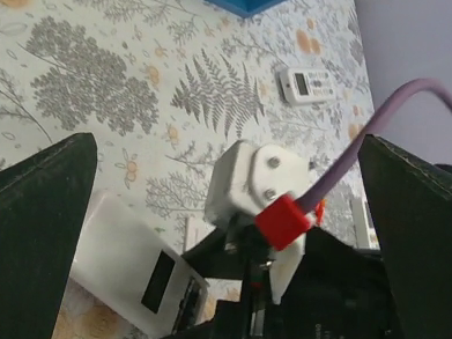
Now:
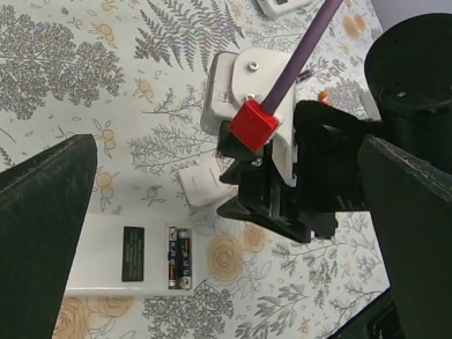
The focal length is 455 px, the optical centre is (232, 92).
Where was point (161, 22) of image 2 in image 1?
[199, 80]
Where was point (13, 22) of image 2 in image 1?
[81, 41]
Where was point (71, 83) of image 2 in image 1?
[113, 110]
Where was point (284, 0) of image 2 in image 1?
[306, 92]
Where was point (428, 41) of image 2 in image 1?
moved
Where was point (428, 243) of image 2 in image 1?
on the gripper
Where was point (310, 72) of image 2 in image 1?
[313, 164]
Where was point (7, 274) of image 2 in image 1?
on the gripper
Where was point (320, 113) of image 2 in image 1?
moved
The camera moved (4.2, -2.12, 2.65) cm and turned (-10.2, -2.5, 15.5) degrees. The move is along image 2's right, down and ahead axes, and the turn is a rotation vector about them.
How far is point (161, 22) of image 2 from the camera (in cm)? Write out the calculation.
Match in image 1: (199, 80)
Lens distortion: small
With the camera's turn undone = (199, 80) rotated by (10.2, 2.5, -15.5) degrees = (205, 6)
Parallax in x = 205 - 161 = 44 px
Pixels from centre = 205 - 232 = -27 px
Depth = (focal length * move right - pixels from centre * move ahead) / parallax = (455 * 4.2 - (-27) * 2.65) / 44 = (1911 - (-71.55)) / 44 = 1982.55 / 44 = 45.1 cm
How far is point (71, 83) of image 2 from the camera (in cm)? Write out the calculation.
Match in image 1: (113, 110)
Lens distortion: small
With the camera's turn undone = (113, 110) rotated by (10.2, 2.5, -15.5) degrees = (132, 58)
Parallax in x = 132 - 71 = 61 px
Pixels from centre = 132 - 232 = -100 px
Depth = (focal length * move right - pixels from centre * move ahead) / parallax = (455 * 4.2 - (-100) * 2.65) / 61 = (1911 - (-265)) / 61 = 2176 / 61 = 35.7 cm
